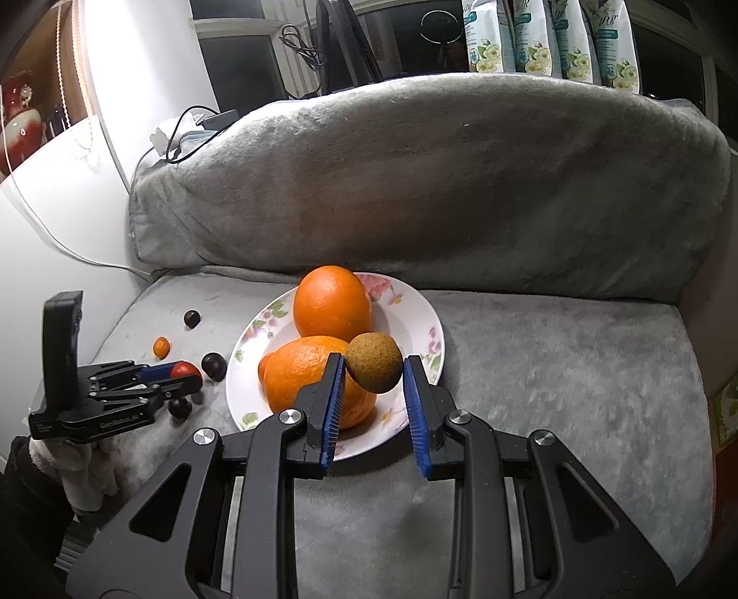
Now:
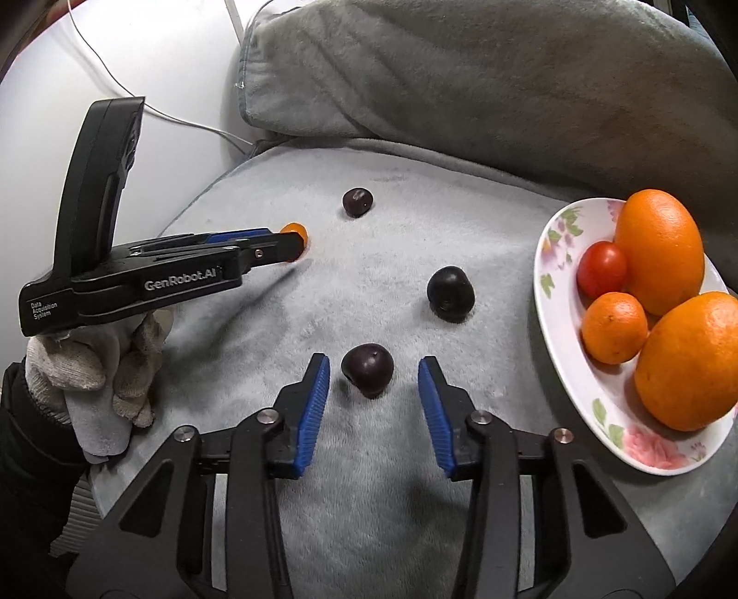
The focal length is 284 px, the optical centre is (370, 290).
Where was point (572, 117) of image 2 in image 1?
[283, 230]
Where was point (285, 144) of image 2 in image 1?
[168, 273]
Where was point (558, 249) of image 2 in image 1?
[261, 331]
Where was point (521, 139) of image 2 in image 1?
[270, 253]
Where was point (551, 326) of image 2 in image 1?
[232, 376]
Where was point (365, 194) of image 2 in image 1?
[194, 313]
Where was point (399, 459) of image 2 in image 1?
hidden
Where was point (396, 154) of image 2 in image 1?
[225, 274]
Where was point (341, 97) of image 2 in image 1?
[188, 240]
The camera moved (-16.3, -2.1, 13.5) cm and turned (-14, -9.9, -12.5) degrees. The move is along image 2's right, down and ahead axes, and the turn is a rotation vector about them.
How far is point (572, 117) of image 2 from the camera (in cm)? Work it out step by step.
Same point in image 1: (283, 230)
Lens distortion: too large to triangulate
Estimated depth ≈ 13.4 cm
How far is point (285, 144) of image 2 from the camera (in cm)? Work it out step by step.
Same point in image 1: (168, 273)
Lens distortion: too large to triangulate
Estimated depth ≈ 34.2 cm
